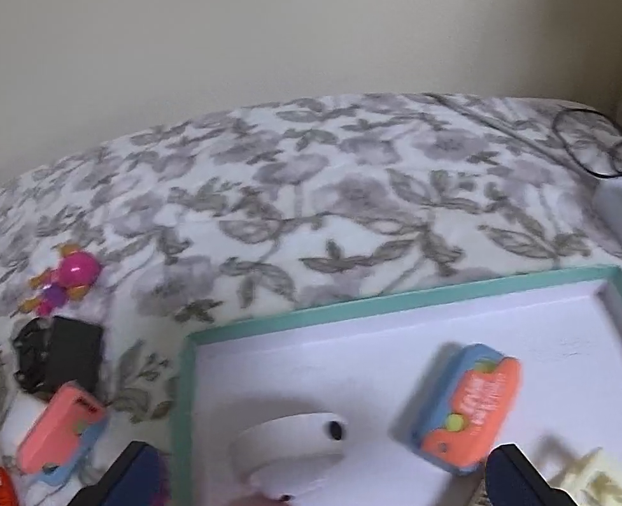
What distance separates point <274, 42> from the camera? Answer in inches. 17.5 inches
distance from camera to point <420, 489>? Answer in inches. 6.7 inches
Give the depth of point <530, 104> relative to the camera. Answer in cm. 42.4 centimetres
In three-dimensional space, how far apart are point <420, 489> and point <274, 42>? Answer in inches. 19.2 inches
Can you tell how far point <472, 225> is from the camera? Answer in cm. 29.0 centimetres
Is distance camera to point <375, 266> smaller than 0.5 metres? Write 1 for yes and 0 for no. 1
